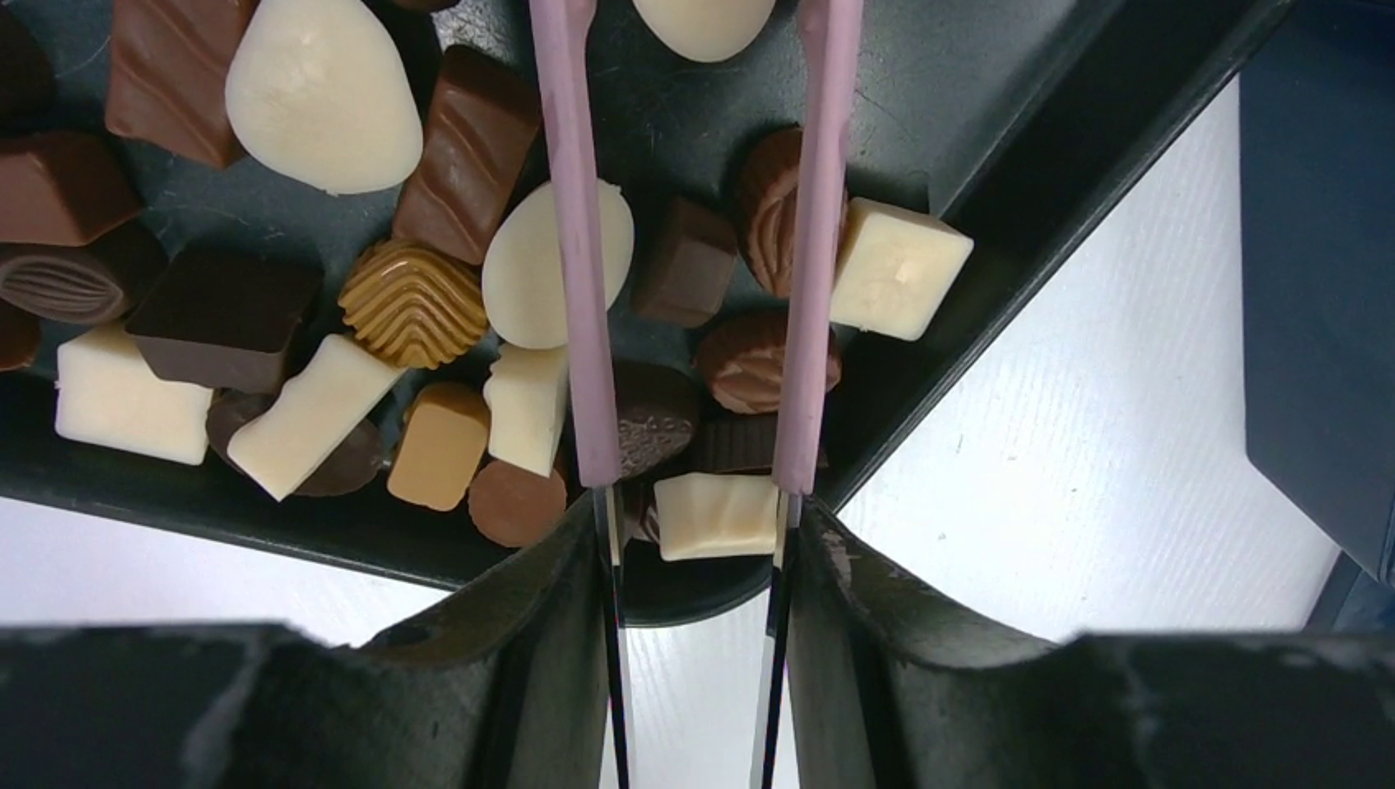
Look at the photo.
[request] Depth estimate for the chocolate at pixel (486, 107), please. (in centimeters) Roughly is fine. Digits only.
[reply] 13
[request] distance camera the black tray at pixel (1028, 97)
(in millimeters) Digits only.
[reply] 153
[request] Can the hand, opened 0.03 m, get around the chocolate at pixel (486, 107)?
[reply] yes
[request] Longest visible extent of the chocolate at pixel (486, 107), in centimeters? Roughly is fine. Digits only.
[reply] 4
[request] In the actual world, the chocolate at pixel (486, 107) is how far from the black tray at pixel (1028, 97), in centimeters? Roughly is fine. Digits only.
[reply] 11
